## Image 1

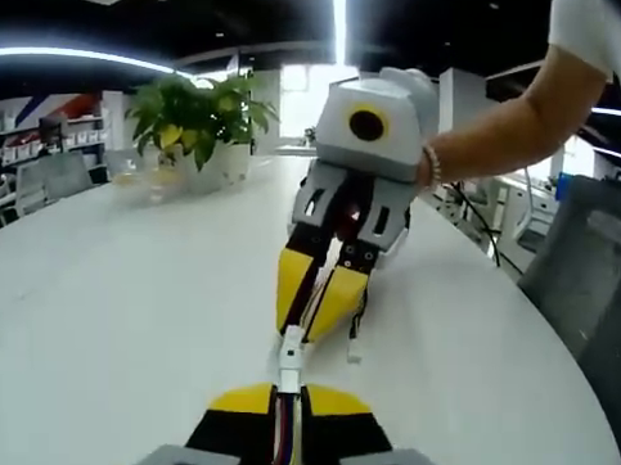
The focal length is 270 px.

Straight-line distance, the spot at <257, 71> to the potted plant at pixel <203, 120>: 5573 millimeters.
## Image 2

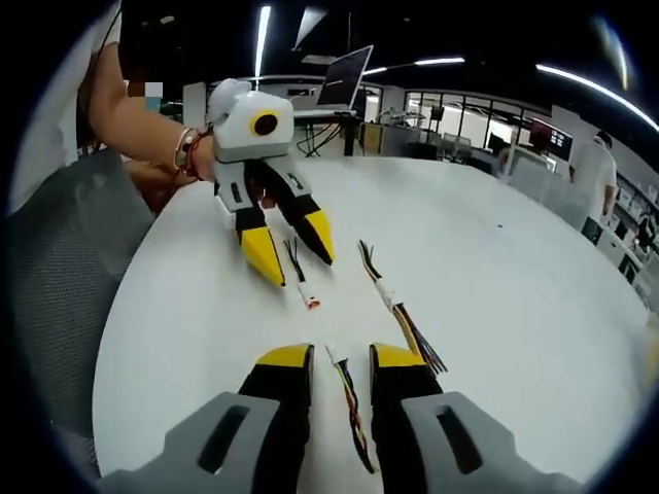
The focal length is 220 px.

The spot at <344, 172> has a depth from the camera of 504 millimeters.
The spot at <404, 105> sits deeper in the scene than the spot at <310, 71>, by 787 millimeters.
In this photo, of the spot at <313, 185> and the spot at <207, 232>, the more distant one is the spot at <313, 185>.
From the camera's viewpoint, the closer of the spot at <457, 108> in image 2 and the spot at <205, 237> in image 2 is the spot at <205, 237> in image 2.
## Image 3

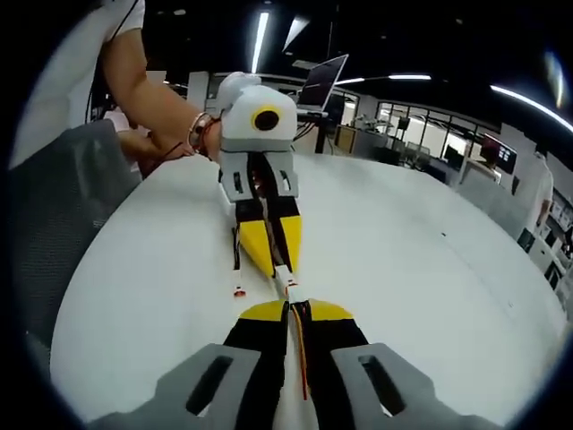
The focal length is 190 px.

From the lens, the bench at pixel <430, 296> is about 164 millimeters away.
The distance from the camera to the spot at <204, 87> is 4751 millimeters.
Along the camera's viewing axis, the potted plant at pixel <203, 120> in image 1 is 537 millimeters out.
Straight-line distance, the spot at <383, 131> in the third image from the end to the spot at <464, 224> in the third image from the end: 3461 millimeters.
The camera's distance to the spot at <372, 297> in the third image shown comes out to 163 millimeters.
